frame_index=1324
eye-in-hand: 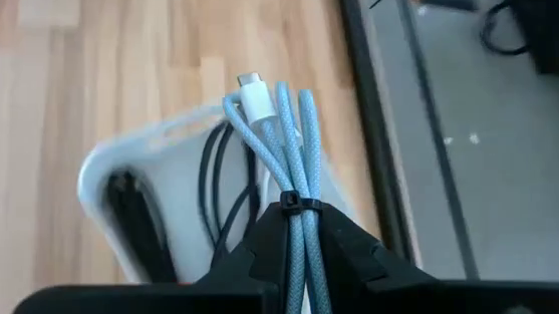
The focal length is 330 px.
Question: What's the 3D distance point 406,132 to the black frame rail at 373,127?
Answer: approximately 118.6 cm

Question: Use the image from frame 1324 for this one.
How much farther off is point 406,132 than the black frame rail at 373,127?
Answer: approximately 109.4 cm

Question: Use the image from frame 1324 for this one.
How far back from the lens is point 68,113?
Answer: approximately 24.1 cm

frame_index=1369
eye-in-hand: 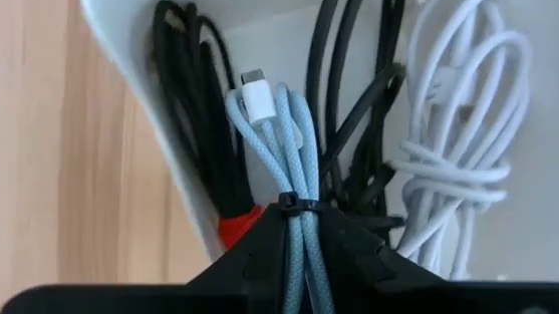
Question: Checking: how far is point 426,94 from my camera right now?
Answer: approximately 11.9 cm

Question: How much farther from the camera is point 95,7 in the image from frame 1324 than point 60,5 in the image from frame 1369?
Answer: 12.3 cm

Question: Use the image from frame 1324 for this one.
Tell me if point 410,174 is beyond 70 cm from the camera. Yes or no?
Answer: yes

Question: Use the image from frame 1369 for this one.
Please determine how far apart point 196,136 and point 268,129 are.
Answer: approximately 3.2 cm

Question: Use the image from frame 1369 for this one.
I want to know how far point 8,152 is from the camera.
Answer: approximately 14.4 cm

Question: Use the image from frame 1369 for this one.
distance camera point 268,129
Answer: approximately 10.7 cm

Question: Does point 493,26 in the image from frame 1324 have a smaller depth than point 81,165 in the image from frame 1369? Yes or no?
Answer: no

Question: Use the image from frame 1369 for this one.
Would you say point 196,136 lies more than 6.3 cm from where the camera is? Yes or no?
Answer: yes

